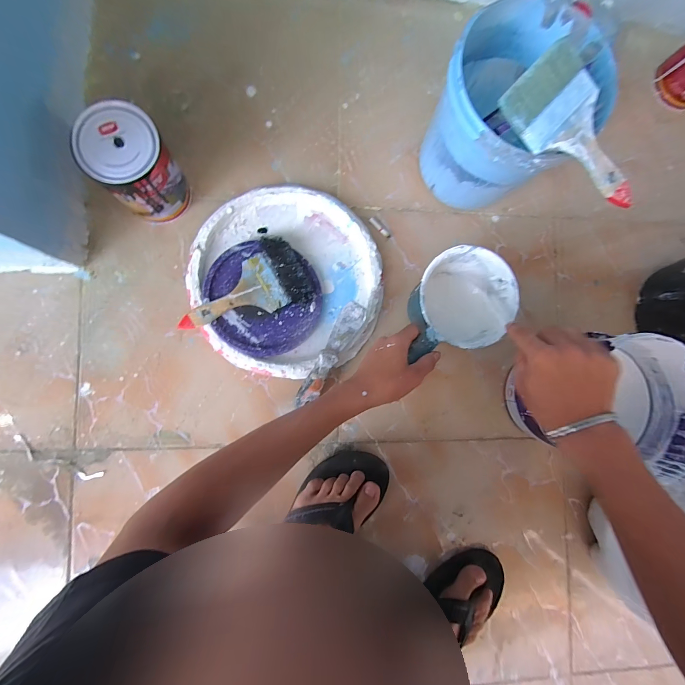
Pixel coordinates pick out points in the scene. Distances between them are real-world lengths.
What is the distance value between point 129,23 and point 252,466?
2.428ft

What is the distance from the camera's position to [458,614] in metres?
0.51

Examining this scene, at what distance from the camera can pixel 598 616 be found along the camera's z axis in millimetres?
578

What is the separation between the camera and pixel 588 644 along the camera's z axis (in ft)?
1.91

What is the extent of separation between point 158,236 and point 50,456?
376mm

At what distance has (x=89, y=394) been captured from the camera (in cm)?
51.7

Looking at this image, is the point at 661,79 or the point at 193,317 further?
the point at 661,79

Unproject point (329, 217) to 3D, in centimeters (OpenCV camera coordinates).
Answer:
(-2.2, -21.4, 56.8)

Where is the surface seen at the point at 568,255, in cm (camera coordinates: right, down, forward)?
(42.1, -16.2, 61.8)

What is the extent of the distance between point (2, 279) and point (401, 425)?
2.213ft

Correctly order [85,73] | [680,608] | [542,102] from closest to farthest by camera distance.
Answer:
[680,608]
[542,102]
[85,73]

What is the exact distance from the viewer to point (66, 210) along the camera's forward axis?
495 mm

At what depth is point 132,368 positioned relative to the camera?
1.716ft

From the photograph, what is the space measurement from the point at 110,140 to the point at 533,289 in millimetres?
694

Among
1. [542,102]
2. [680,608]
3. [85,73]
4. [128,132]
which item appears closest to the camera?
[680,608]

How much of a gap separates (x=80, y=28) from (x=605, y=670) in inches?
54.28

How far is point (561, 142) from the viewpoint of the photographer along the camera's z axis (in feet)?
1.27

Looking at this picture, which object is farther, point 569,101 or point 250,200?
point 250,200

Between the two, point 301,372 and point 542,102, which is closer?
point 542,102

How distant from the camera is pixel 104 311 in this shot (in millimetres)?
522

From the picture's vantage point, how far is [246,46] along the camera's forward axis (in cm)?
57.1

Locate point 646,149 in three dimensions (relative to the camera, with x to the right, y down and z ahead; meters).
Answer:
(0.606, -0.385, 0.661)

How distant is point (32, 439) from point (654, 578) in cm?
76.9
